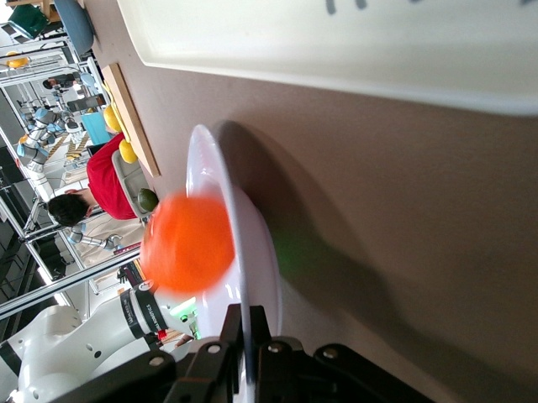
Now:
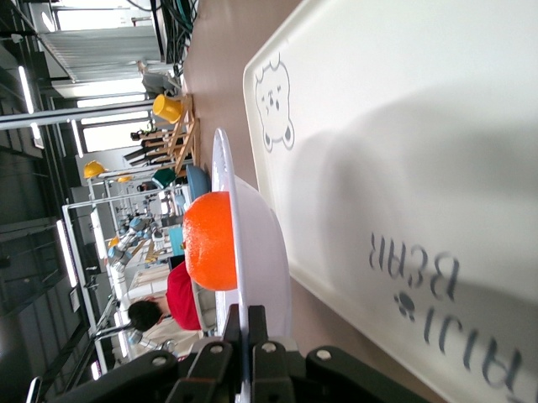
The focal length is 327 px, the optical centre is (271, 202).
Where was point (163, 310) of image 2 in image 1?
[89, 202]
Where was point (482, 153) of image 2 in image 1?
out of view
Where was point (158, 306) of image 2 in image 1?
[82, 199]
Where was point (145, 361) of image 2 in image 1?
on the gripper
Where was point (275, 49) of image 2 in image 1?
out of view
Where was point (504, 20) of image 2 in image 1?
out of view
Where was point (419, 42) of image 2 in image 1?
out of view
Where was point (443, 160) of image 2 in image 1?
out of view
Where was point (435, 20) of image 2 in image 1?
out of view
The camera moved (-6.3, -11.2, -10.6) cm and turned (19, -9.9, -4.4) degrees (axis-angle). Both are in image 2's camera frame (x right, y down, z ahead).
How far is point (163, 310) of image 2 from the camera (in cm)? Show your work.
Same point in image 1: (89, 202)
Lens distortion: small
With the camera's turn undone = (89, 202) rotated by (-19, 9.9, 4.4) degrees = (147, 298)
Shift in x = 147 - 163 = -16 px
Pixels from centre = 147 - 271 = -124 px
Depth = (focal length * move right - pixels from centre * move ahead) / shift = (327 * (-6.3) - (-124) * (-10.6)) / (-16) = (-2060.1 - 1314.4) / (-16) = -3374.5 / (-16) = 210.9 cm
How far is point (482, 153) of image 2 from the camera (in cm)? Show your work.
Same point in image 1: out of view, so can't triangulate
Depth ≈ 14.9 cm
